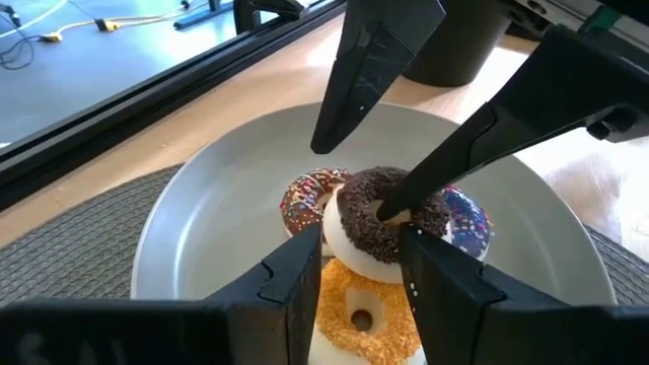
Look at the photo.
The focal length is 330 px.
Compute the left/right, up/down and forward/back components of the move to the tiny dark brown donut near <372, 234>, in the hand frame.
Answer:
0.5 centimetres right, 0.2 centimetres up, 0.3 centimetres forward
